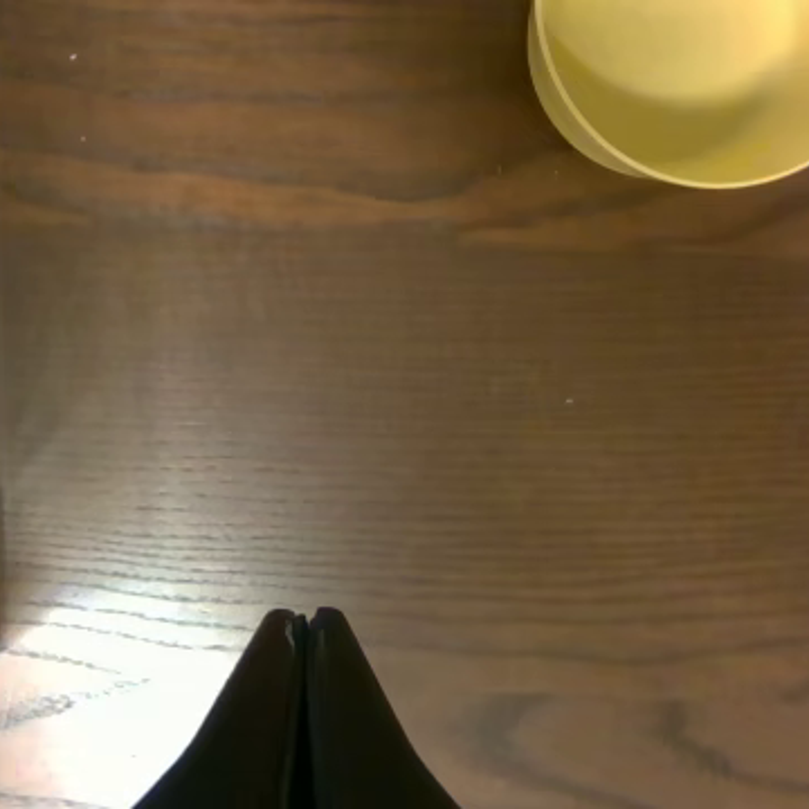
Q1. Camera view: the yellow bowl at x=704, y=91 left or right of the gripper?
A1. right

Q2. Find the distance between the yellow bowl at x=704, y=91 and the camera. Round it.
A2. about 27 centimetres

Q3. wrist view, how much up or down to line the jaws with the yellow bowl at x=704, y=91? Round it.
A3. up by 6 centimetres

